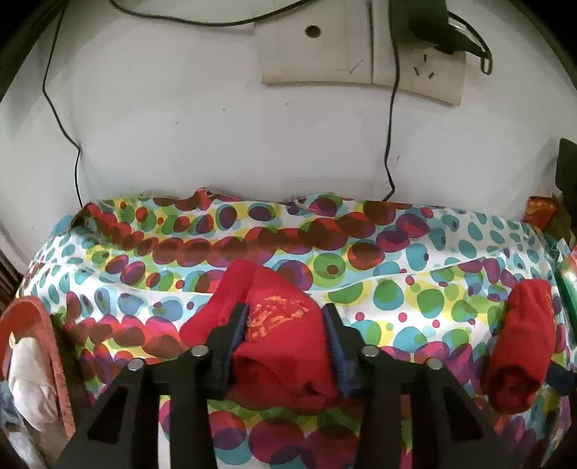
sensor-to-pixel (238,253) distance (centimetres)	17.0
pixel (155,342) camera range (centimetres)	12.2
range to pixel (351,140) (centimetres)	18.6
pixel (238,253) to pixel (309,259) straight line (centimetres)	5.5
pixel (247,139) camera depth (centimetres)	19.4
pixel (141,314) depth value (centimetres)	13.7
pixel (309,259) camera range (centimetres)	16.1
